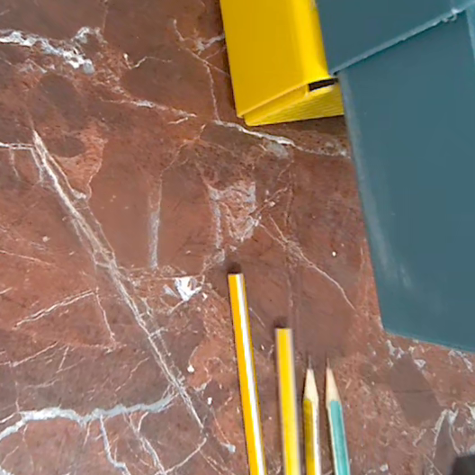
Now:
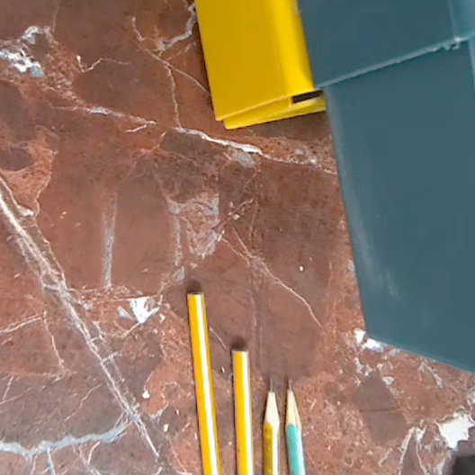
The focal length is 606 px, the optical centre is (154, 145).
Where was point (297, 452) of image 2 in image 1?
[338, 428]
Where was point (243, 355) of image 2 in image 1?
[285, 333]
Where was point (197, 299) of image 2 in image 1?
[237, 279]
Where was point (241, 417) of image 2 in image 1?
[284, 392]
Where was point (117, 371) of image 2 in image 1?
[163, 345]
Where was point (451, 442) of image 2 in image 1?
out of view
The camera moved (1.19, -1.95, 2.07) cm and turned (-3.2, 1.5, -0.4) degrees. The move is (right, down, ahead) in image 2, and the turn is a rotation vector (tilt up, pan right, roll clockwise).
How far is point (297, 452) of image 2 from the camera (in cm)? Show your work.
Match in image 1: (338, 428)
Lens distortion: small, but non-square pixels can throw off triangulation
Depth by eye ~ 26.8 cm
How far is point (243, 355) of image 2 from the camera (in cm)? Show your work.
Match in image 1: (285, 333)
Lens distortion: small, but non-square pixels can throw off triangulation
Depth by eye ~ 26.4 cm
